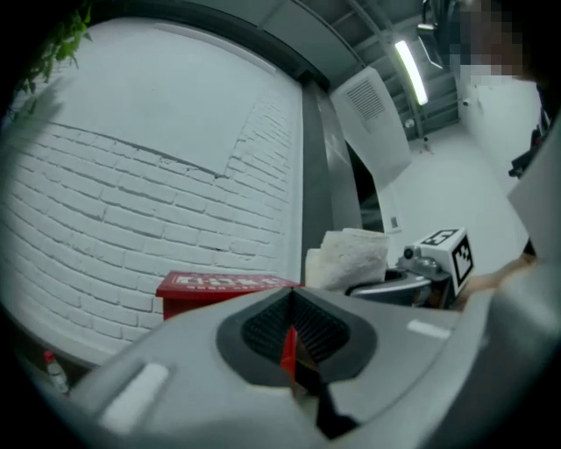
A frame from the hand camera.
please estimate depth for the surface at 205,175 0.51 metres
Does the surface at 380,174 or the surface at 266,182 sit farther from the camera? The surface at 380,174
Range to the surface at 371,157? 2.30 metres
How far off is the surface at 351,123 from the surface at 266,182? 2.08 metres
